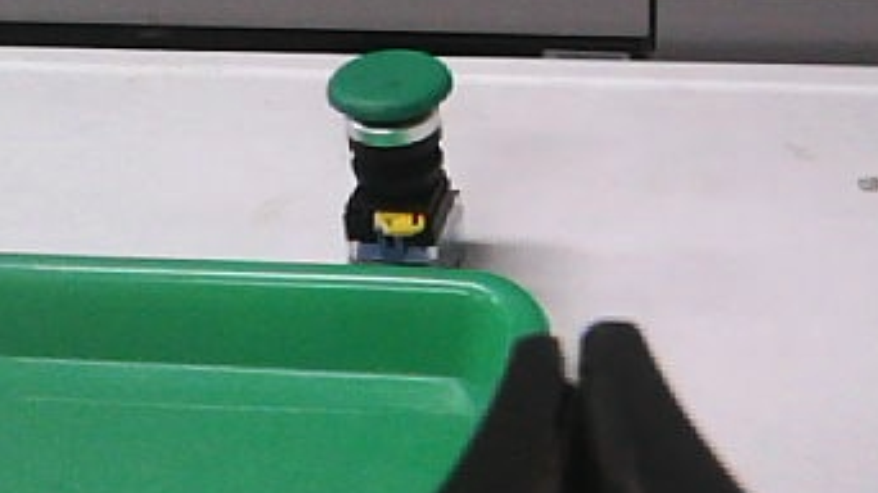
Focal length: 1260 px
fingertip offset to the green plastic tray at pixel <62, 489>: Left by 0.14 m, down by 0.15 m, forward by 0.18 m
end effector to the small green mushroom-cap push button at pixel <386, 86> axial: 0.26 m
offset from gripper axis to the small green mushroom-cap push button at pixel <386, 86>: Left by 0.06 m, down by 0.06 m
